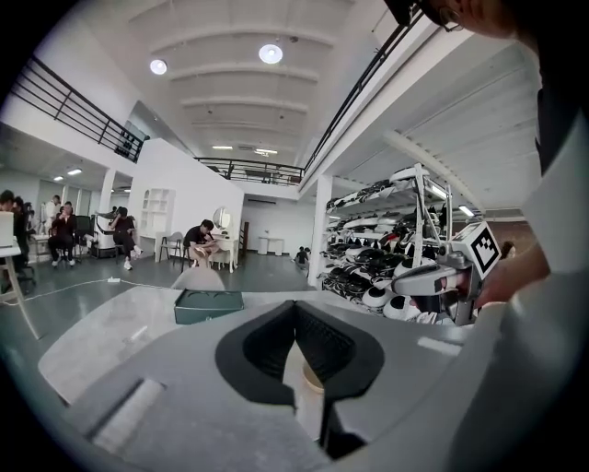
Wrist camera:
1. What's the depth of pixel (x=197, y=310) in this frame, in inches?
15.3 inches.
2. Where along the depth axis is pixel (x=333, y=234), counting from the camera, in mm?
2154 millimetres.
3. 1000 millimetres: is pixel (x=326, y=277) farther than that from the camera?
Yes.
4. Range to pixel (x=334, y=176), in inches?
135.4 inches.
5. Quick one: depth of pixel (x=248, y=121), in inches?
215.5 inches.
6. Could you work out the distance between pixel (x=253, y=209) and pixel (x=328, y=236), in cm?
387.0 centimetres.
